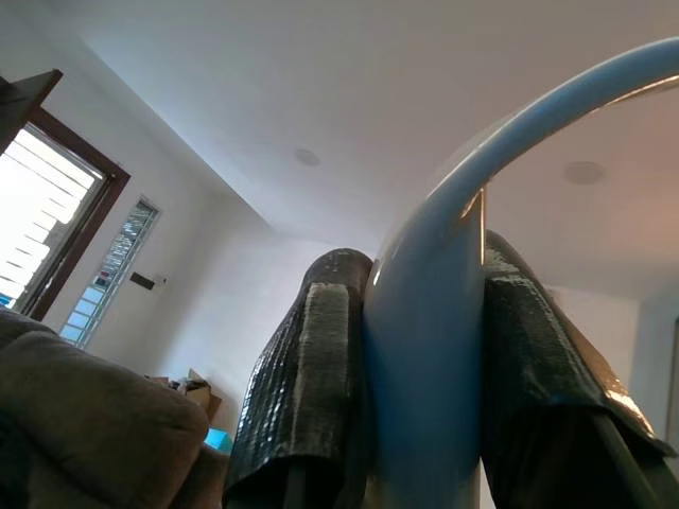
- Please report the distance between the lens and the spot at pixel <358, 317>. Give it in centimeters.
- 6.9 cm
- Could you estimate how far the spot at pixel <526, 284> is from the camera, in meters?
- 0.065 m
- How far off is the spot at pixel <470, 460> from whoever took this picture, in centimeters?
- 6.7 cm
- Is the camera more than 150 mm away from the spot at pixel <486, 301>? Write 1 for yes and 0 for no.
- 0
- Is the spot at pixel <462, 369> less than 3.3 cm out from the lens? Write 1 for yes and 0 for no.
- 0
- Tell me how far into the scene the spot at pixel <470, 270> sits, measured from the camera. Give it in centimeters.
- 6.3 cm
